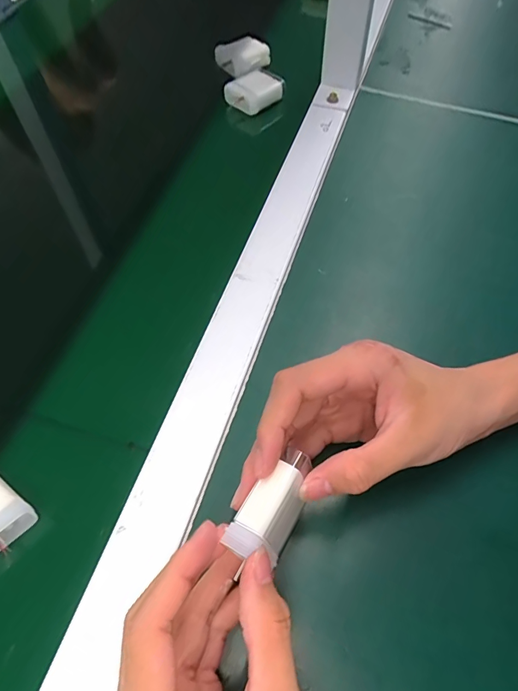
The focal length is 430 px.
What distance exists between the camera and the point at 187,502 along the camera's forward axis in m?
0.26

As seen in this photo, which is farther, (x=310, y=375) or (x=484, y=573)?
(x=484, y=573)

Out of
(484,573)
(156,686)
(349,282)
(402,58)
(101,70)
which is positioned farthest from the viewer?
(101,70)

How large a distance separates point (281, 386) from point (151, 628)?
4.38 inches

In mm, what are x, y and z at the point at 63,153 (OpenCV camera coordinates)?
(-303, -293, 750)

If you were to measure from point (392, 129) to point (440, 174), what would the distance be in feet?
0.23

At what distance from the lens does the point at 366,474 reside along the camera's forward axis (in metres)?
0.20

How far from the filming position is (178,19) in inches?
27.75

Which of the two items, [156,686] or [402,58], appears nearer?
[156,686]

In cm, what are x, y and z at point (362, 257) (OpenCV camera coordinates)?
(8.8, -7.0, 36.7)

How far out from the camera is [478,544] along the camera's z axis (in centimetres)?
24.3

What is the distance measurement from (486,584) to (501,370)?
0.412ft

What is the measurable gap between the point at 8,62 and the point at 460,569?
30.30 inches

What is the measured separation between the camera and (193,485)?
260 millimetres

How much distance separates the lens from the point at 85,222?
85.2 centimetres

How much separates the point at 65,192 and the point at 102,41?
1.628 ft

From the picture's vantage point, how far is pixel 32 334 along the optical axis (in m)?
1.10

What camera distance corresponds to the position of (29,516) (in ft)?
0.82

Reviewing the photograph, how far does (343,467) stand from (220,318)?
0.542 ft

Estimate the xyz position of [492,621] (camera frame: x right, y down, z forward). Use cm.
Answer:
(13.2, 15.6, 21.6)

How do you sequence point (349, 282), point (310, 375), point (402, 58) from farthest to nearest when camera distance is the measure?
1. point (402, 58)
2. point (349, 282)
3. point (310, 375)

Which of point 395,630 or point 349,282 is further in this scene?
point 349,282

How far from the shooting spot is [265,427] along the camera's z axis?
198 mm
